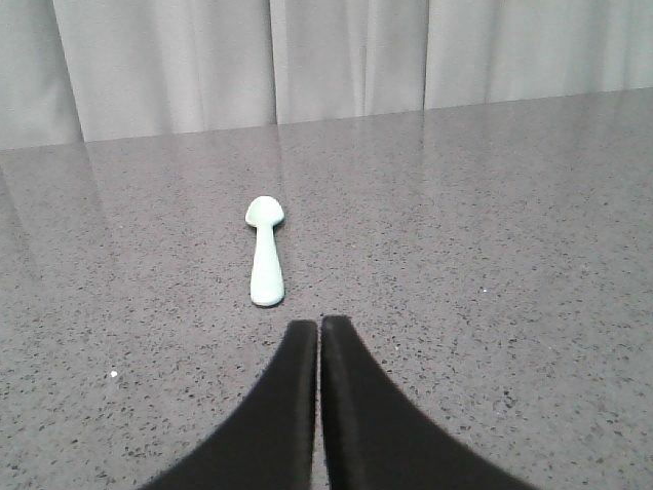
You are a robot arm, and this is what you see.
[INFO] the spot at <472, 416> z distance from camera: 0.239 m
[INFO] range the spot at <154, 263> to the spot at <323, 398>: 0.305 m
[INFO] the spot at <323, 398> distance from lens: 0.105 m
[INFO] the spot at <418, 305> depth from viewpoint: 0.317 m
[INFO] the spot at <111, 151> camera range: 0.649 m
[INFO] distance camera to the spot at <154, 263>: 0.380 m
